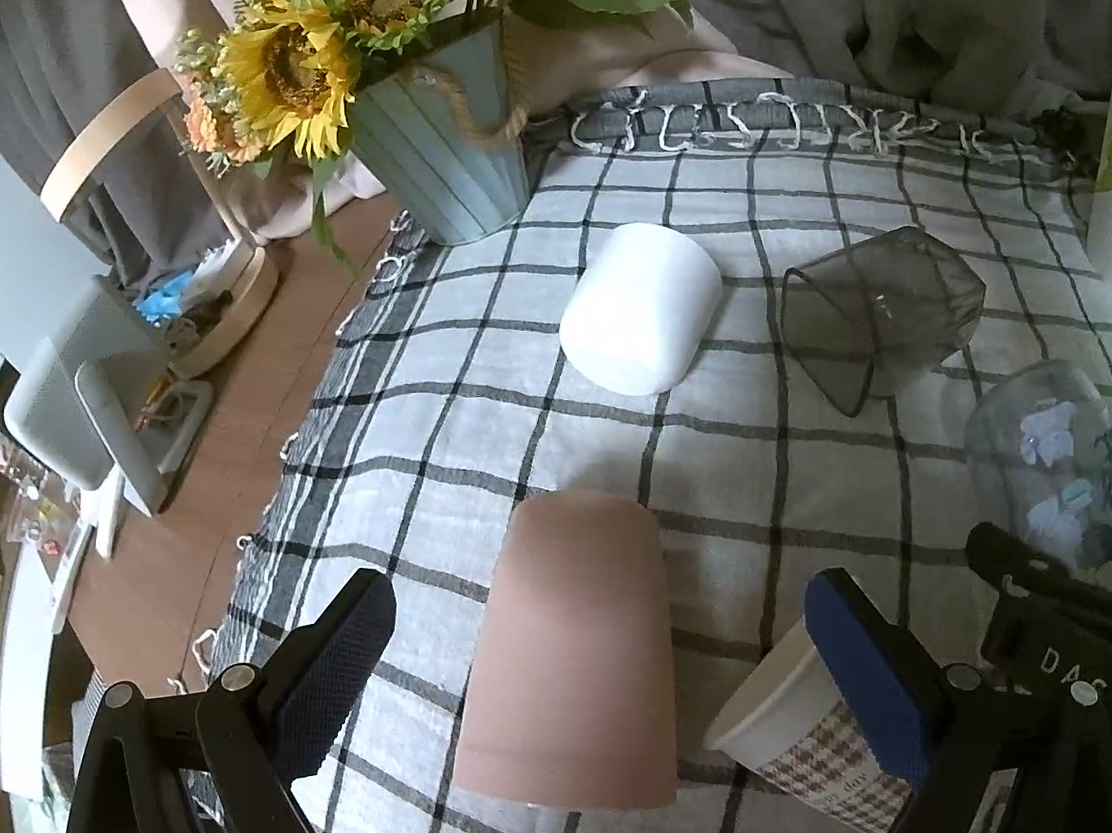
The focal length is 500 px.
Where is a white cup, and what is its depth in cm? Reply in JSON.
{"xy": [643, 306], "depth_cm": 21.4}
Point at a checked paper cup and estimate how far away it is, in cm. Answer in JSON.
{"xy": [810, 733], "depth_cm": 10.7}
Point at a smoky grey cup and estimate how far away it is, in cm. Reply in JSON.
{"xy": [883, 310], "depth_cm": 19.0}
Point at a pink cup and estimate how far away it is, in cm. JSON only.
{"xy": [574, 652], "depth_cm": 13.7}
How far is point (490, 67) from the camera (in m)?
0.263
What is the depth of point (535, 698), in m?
0.128
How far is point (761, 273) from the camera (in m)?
0.279
